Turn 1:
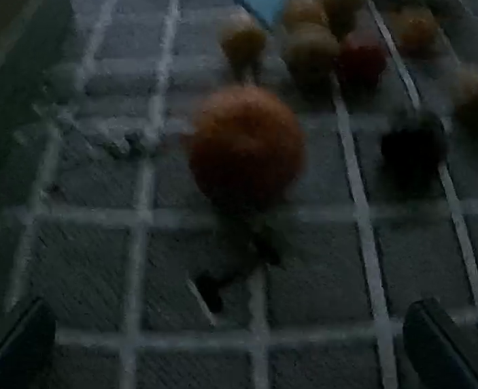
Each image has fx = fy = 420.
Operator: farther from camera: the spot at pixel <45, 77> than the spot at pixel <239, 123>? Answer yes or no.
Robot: Yes.
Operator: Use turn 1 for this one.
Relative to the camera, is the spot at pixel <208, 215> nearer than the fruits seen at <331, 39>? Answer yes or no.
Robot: Yes.
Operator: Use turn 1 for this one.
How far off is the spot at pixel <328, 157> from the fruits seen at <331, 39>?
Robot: 2 in.
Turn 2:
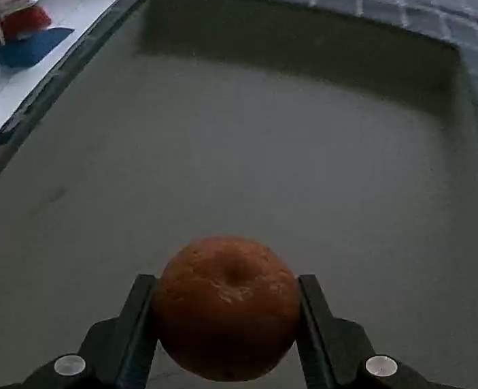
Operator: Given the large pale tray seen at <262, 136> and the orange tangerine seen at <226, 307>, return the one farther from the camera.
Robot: The large pale tray.
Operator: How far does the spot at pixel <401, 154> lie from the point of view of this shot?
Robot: 8 in.
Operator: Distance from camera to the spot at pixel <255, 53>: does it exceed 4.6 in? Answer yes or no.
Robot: Yes.
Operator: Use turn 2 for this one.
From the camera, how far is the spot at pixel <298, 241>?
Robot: 7 in.
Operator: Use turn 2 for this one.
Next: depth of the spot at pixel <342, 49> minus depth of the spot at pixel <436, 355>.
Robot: 4 in.
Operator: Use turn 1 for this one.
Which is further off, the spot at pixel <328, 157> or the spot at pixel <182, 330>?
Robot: The spot at pixel <328, 157>.
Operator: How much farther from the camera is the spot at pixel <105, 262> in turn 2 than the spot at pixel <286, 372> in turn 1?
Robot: 2 in.
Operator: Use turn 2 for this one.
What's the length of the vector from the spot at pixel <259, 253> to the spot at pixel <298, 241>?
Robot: 3 in.
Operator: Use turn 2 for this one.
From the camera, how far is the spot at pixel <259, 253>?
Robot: 4 in.
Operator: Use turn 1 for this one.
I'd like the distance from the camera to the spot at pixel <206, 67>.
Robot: 7 in.
